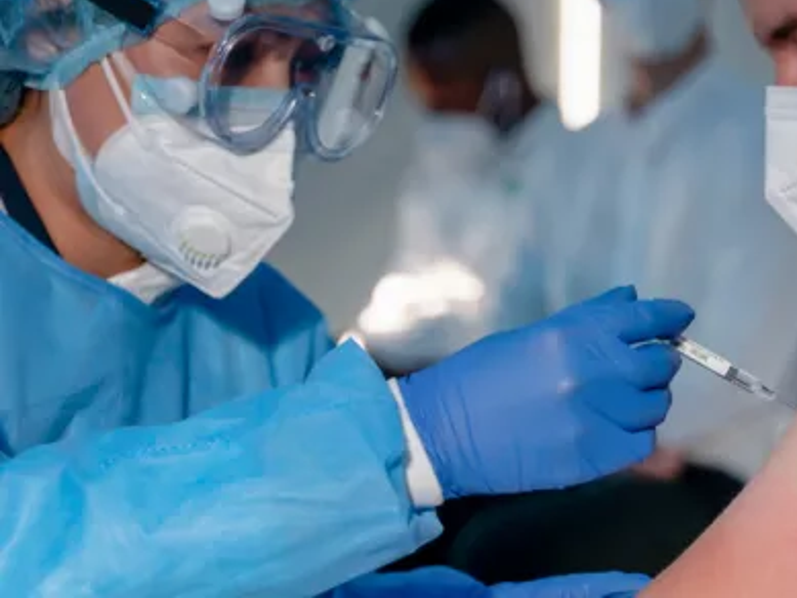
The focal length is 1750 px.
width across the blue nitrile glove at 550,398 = 9cm.
